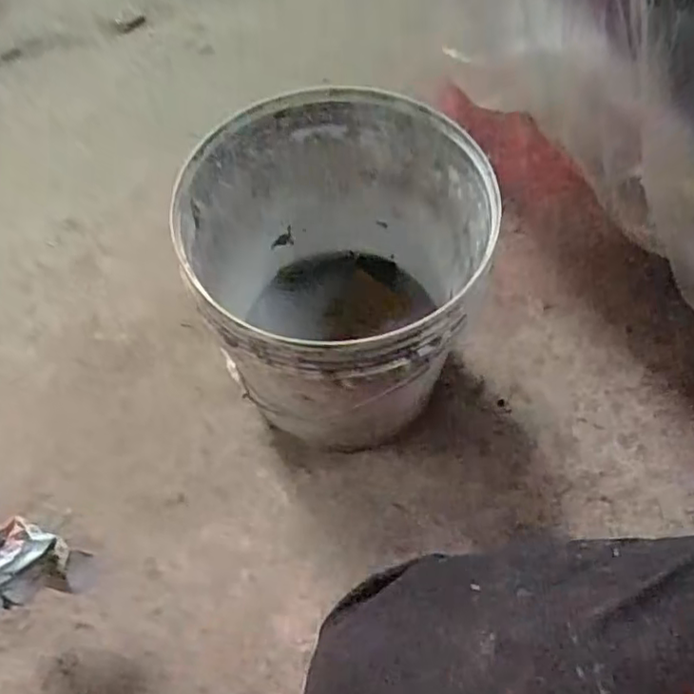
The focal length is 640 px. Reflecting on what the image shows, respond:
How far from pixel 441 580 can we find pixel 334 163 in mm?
480

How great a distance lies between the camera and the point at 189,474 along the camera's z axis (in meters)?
0.800

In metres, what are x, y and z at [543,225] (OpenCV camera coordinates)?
(0.298, -0.184, 0.968)

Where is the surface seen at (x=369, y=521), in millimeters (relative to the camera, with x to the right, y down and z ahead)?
(26, 206, 751)

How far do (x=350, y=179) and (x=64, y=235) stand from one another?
0.539 meters

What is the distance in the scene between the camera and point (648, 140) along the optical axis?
0.655 meters

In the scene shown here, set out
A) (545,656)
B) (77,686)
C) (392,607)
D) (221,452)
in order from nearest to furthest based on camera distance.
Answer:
(545,656) < (392,607) < (77,686) < (221,452)

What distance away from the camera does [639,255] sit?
93.4 centimetres

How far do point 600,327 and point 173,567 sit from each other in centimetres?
63.1

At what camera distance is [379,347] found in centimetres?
52.7

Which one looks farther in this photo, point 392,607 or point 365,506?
point 365,506

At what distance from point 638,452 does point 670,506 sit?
72mm

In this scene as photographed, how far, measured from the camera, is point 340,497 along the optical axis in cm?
76.9

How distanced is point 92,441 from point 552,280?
694mm

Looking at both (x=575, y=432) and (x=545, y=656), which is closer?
(x=545, y=656)

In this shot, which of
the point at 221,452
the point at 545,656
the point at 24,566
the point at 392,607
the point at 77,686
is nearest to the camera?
the point at 545,656

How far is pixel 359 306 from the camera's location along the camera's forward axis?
91.6cm

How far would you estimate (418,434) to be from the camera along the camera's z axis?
812mm

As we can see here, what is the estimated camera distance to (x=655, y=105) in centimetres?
62.9

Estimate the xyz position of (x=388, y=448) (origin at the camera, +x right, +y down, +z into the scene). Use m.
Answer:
(0.052, 0.127, 0.801)

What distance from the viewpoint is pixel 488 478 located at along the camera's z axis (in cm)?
77.5

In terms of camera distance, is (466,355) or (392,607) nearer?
(392,607)

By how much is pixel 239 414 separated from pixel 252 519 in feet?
0.455
